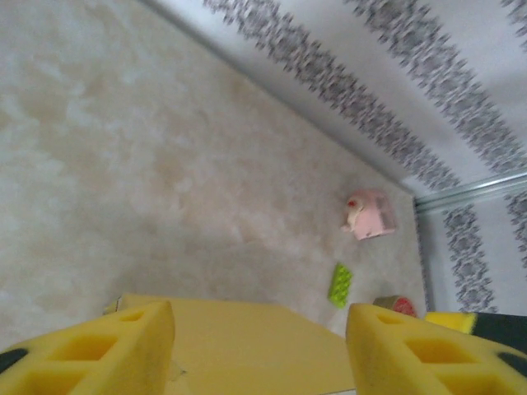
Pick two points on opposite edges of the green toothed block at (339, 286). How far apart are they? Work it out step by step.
Real span ≈ 6.4 cm
Opposite edges: (336, 306), (344, 266)
Apparent span = √((344 - 336)² + (306 - 266)²) = 41 px
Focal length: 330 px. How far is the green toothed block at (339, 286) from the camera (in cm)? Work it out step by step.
Depth = focal length × real span / apparent span = 330 × 6.4 / 41 = 51.5 cm
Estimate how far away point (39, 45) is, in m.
0.314
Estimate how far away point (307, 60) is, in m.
0.505
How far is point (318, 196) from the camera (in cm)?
54.4
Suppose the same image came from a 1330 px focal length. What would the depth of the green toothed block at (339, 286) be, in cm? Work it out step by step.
Depth = focal length × real span / apparent span = 1330 × 6.4 / 41 = 207.6 cm
